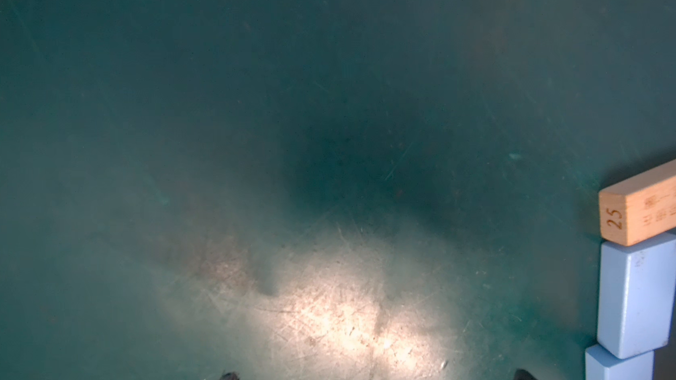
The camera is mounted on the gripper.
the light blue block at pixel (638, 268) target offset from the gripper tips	right 125 mm; up 7 mm; forward 41 mm
